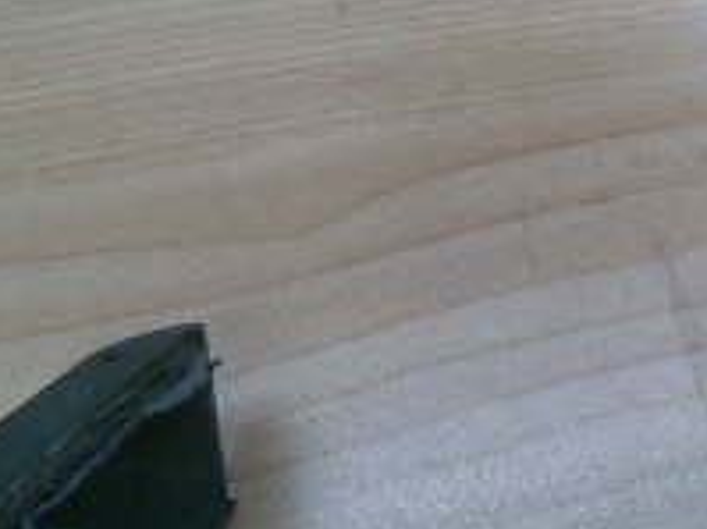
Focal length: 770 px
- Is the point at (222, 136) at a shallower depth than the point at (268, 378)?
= no
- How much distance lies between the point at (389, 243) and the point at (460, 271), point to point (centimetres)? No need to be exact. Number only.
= 1
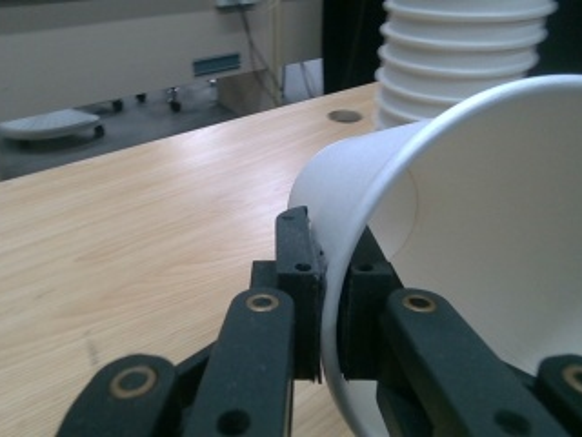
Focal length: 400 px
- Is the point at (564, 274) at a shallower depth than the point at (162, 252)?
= yes
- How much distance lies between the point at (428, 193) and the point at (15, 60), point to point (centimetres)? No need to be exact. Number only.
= 145
